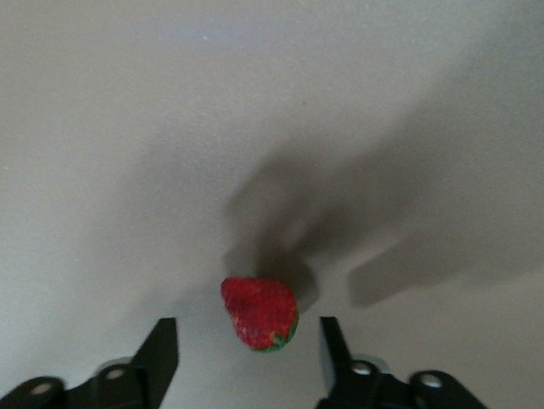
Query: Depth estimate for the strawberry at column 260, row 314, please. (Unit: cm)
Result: 14.9 cm
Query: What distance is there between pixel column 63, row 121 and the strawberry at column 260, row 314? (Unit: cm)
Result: 12.0 cm
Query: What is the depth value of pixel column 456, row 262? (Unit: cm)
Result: 15.1 cm
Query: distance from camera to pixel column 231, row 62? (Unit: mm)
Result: 136 mm
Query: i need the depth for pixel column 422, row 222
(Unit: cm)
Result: 14.7 cm
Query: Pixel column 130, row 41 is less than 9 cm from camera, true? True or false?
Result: false
